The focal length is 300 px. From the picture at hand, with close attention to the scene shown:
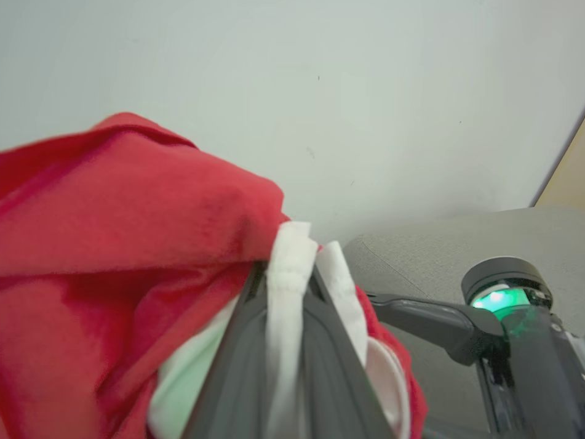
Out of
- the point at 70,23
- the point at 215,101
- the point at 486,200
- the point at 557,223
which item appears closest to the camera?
the point at 70,23

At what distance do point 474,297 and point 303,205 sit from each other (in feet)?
2.145

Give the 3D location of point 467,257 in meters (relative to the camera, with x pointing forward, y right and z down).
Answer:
(0.570, 0.326, 0.070)

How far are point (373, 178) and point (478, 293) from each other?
0.757 meters

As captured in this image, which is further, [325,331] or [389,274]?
[389,274]

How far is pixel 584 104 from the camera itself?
4.398ft

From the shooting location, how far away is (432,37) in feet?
2.519

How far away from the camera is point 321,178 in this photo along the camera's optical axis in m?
0.809

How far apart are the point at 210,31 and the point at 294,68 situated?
0.601ft

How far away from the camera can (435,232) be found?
25.66 inches

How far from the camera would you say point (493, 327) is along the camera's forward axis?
14.0cm

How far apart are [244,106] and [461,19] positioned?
0.617 metres

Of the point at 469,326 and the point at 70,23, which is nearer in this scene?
the point at 469,326

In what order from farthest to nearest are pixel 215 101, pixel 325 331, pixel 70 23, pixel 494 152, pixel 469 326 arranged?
pixel 494 152, pixel 215 101, pixel 70 23, pixel 469 326, pixel 325 331

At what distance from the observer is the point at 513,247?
0.612 m

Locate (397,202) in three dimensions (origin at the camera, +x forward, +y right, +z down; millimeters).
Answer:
(1017, 347, -54)

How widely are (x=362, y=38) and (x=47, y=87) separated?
0.616m

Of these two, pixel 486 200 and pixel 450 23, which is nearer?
pixel 450 23

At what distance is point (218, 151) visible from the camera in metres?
0.634

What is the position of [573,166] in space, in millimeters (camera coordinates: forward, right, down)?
(1393, 1279, -242)

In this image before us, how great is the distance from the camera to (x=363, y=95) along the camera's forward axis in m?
0.752

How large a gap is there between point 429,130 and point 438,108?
6.4 centimetres

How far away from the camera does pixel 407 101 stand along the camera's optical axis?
32.61 inches
